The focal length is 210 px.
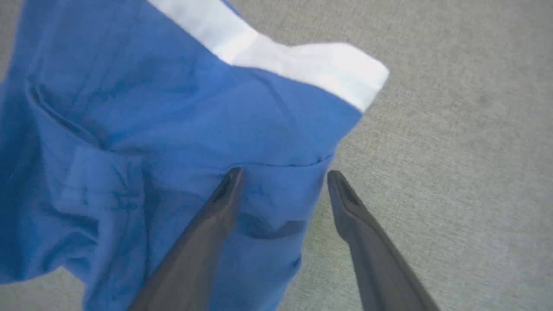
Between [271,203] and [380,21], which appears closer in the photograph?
[271,203]

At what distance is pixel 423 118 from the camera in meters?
0.131

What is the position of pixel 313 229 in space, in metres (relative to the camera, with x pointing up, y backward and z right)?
(-0.044, -0.127, 0.023)

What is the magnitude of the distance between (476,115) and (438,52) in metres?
0.048

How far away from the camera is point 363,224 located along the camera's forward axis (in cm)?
7.6

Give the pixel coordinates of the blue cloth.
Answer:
(172,108)

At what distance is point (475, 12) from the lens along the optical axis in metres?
0.141

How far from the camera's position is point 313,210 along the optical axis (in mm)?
127

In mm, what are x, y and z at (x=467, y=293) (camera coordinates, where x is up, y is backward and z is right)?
(-85, -123, 117)

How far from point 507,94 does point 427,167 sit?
7.8 centimetres

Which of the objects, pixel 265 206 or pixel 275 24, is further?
pixel 275 24

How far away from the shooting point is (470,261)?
12.4cm

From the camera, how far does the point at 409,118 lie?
0.131m

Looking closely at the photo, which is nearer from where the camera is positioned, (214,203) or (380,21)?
(214,203)

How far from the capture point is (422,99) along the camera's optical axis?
132 millimetres

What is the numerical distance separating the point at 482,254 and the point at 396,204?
0.203 ft

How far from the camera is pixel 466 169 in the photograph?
0.128 m

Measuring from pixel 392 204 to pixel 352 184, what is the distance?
27mm
